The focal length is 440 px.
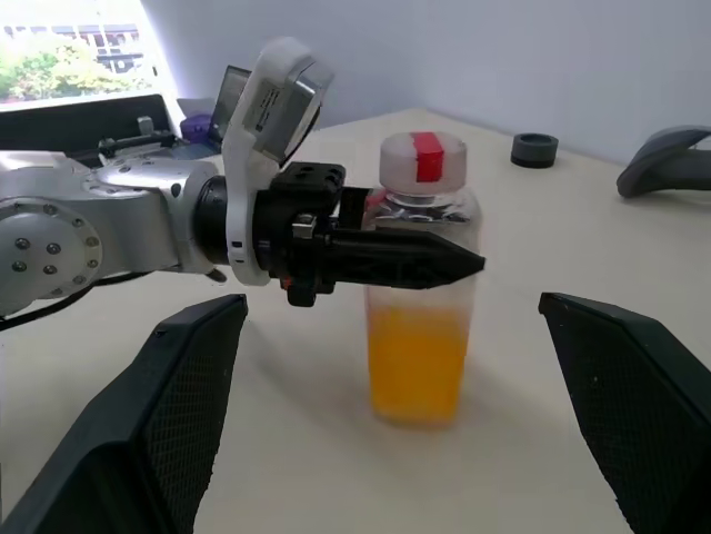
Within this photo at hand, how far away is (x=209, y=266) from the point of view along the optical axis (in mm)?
251

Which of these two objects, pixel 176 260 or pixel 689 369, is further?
pixel 176 260

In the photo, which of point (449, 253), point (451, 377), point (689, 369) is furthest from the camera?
point (451, 377)

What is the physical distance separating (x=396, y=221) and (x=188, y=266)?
0.12m

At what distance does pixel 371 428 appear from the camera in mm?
280

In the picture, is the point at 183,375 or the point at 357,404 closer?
the point at 183,375

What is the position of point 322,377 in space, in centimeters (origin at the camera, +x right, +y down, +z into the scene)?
(-2.0, 7.8, 31.6)

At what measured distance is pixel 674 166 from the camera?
0.51 m

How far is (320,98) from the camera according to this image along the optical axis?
0.21 metres

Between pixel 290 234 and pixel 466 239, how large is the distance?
0.08 metres

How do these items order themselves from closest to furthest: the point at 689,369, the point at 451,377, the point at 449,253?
the point at 689,369 → the point at 449,253 → the point at 451,377

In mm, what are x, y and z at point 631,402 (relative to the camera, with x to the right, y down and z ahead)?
(46, 22, 71)

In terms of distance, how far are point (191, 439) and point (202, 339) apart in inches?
0.65

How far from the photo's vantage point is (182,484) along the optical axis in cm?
6.6

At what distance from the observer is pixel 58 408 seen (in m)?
0.30

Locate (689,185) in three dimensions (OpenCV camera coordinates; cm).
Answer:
(41.0, -10.1, 52.5)

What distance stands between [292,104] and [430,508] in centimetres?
21.9

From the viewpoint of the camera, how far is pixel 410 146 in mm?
192

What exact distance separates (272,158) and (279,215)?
0.089 feet

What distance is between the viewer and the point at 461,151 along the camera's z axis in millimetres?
193

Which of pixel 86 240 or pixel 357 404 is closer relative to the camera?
pixel 86 240

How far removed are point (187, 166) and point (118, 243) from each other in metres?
0.05

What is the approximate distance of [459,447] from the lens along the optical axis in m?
0.27
